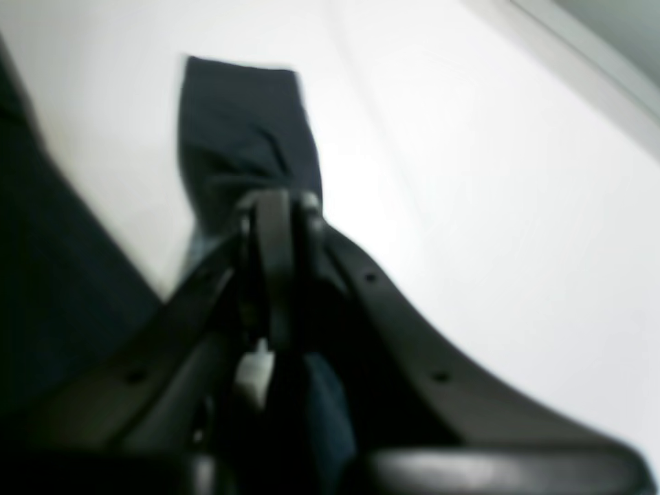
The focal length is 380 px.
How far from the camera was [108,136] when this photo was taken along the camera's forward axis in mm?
253

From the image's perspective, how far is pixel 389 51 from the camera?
1.224 feet

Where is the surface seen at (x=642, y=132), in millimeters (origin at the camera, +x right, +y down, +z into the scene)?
(330, -122, 433)

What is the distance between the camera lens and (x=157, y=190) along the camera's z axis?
24.8 cm

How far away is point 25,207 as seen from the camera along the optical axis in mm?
207

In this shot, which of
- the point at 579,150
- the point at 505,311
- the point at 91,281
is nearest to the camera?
the point at 91,281

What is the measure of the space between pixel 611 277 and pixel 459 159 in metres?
0.152

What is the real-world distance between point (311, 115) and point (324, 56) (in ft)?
0.244

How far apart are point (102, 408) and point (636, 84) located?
0.614 metres

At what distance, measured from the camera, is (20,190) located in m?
0.212

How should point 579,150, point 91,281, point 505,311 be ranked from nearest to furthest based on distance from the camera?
point 91,281, point 505,311, point 579,150

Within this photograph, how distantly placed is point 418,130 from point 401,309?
0.297 metres

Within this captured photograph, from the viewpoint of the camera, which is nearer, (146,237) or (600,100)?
(146,237)

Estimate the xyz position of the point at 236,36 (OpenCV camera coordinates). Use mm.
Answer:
(-83, -187, 326)

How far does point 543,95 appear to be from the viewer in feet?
1.352

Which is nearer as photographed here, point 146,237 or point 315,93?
point 146,237

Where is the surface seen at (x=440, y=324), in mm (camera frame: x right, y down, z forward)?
(74, 52, 267)

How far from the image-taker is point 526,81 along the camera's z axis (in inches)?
16.34

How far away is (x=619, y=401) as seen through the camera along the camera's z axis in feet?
0.913

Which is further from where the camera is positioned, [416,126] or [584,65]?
[584,65]

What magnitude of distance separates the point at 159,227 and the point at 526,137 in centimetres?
33.8

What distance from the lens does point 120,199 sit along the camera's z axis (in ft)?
0.780
